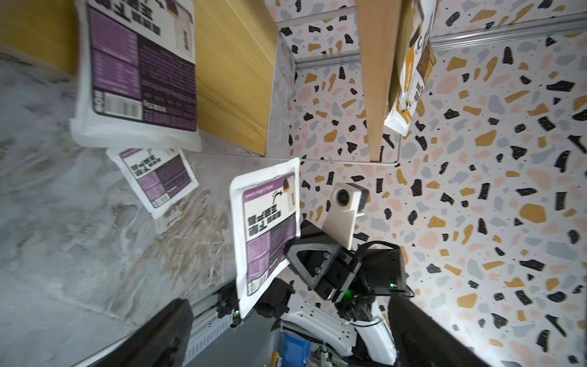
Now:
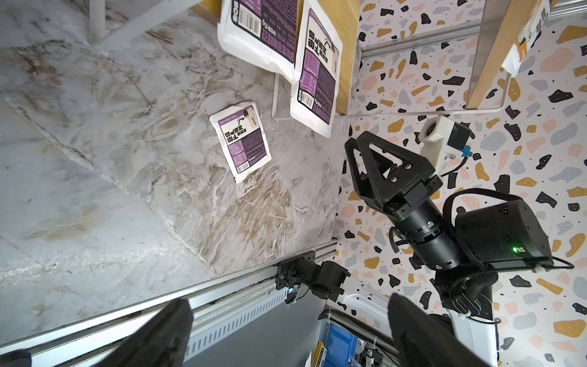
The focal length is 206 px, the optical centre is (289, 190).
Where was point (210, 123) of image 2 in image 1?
[108, 157]
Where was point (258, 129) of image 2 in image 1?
[177, 157]
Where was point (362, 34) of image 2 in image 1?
[294, 47]
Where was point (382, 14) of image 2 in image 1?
[310, 30]
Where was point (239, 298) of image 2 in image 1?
hidden
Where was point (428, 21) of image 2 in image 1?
[351, 41]
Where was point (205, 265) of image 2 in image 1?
[118, 320]
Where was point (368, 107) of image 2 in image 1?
[305, 118]
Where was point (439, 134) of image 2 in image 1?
moved
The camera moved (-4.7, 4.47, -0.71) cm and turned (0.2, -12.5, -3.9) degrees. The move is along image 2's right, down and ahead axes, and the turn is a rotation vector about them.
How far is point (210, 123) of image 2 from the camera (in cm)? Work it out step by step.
In image 1: (108, 157)
Lens distortion: small
Corrected for the turn = (108, 157) rotated by (-0.2, 12.5, 3.9) degrees = (178, 153)
Shift in x = 178 - 210 = -32 px
Pixels from centre = 178 - 289 = -111 px
Depth = (focal length * move right - pixels from centre * move ahead) / shift = (206 * (-4.7) - (-111) * (-0.71)) / (-32) = (-968.2 - 78.81) / (-32) = -1047.01 / (-32) = 32.7 cm
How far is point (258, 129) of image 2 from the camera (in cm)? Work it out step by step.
In image 1: (177, 157)
Lens distortion: small
Corrected for the turn = (177, 157) rotated by (-0.2, 12.5, 3.9) degrees = (232, 155)
Shift in x = 232 - 258 = -26 px
Pixels from centre = 232 - 289 = -57 px
Depth = (focal length * move right - pixels from centre * move ahead) / shift = (206 * (-4.7) - (-57) * (-0.71)) / (-26) = (-968.2 - 40.47) / (-26) = -1008.67 / (-26) = 38.8 cm
